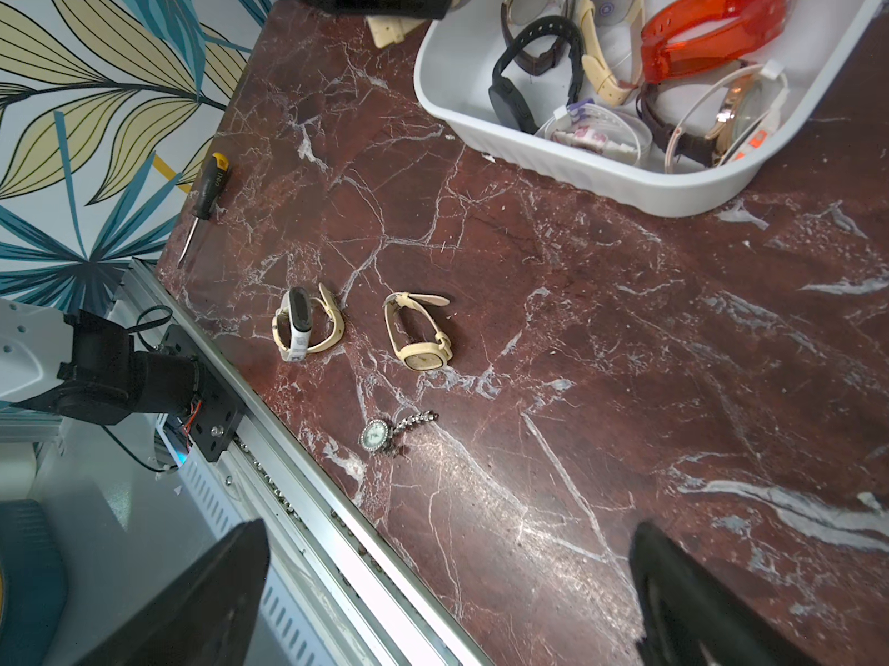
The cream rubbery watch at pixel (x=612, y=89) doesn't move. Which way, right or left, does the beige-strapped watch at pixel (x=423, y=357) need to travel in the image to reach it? Right
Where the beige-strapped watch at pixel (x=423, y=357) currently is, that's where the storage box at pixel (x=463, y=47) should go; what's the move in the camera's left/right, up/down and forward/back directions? Left: 32 mm; down: 236 mm; back: 22 mm
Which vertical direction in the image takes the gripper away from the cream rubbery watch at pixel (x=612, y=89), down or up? Down
